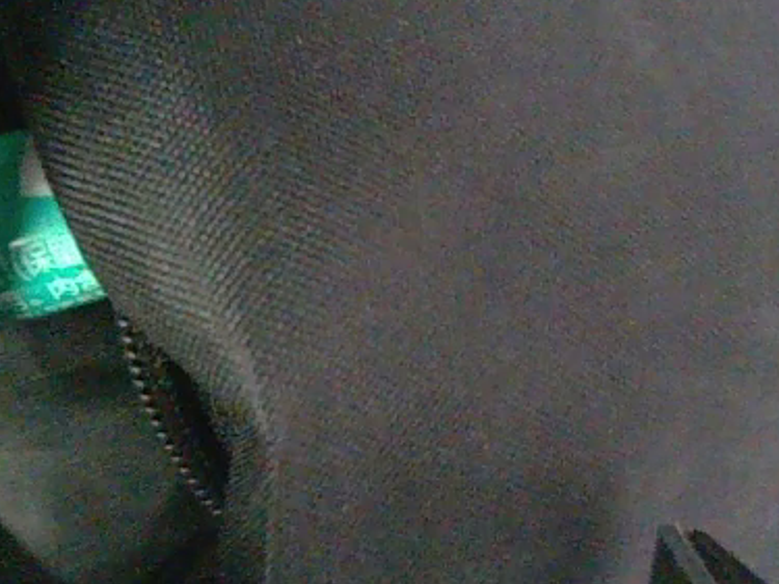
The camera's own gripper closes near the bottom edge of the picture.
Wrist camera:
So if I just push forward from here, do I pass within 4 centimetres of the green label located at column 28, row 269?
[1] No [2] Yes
1
